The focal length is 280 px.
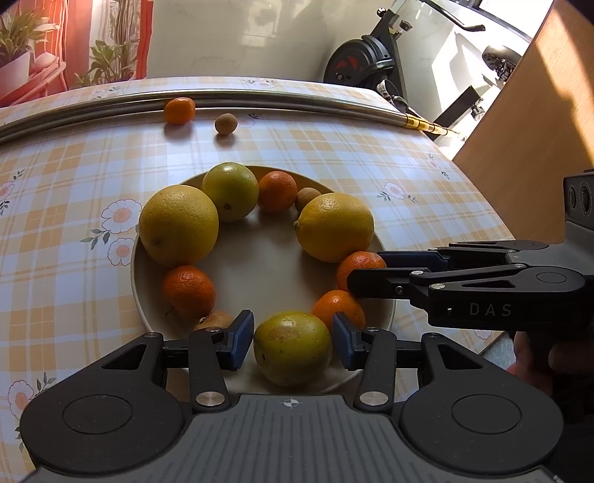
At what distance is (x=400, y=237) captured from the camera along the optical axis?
28.7cm

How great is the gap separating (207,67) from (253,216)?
4.428 ft

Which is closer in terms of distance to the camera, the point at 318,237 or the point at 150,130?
the point at 318,237

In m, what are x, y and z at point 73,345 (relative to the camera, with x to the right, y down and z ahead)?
(-0.148, 0.064, 0.137)

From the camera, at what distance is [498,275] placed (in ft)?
0.39

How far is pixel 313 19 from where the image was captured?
1.09m

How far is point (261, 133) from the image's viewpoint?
33.1 centimetres

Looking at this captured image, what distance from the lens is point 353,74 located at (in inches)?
43.65

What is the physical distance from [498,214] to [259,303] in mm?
509

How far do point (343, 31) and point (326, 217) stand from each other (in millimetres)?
1584

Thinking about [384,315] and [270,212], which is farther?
[270,212]

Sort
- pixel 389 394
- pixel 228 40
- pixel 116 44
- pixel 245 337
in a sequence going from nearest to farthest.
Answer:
1. pixel 389 394
2. pixel 245 337
3. pixel 116 44
4. pixel 228 40

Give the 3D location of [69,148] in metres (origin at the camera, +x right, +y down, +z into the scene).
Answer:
(-0.262, -0.121, 0.230)

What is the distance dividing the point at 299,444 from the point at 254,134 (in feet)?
1.11

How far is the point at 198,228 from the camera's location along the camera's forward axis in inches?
6.39

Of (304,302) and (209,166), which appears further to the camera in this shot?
(209,166)

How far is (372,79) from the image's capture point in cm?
101.5

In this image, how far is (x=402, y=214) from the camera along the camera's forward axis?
0.31 m

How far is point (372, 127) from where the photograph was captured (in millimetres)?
437

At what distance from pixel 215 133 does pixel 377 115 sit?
0.30m

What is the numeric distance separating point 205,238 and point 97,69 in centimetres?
96.0

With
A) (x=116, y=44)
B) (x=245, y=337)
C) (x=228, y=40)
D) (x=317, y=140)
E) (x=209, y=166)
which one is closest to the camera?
(x=245, y=337)

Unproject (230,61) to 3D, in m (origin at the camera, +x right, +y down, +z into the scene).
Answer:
(-0.320, -0.985, 1.173)
